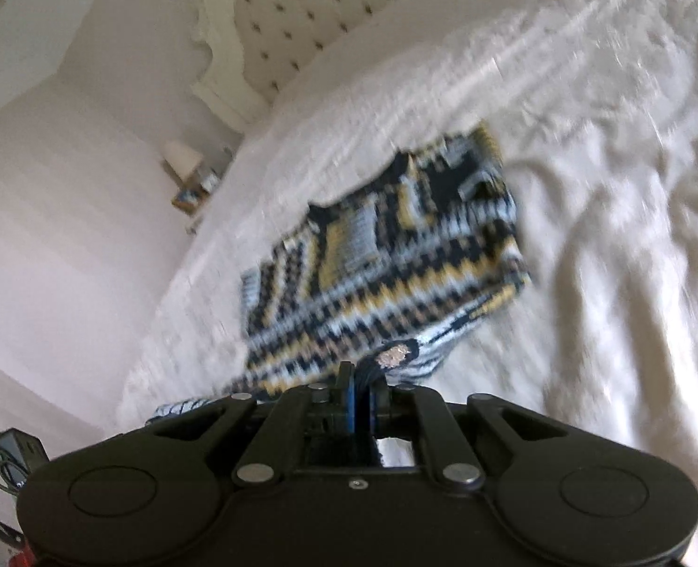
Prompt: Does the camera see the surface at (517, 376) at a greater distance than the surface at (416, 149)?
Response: no

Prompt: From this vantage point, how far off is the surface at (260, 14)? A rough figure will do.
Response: 138 cm

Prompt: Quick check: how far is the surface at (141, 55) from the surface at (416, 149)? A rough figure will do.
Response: 206 cm

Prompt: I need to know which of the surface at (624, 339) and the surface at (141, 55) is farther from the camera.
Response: the surface at (141, 55)

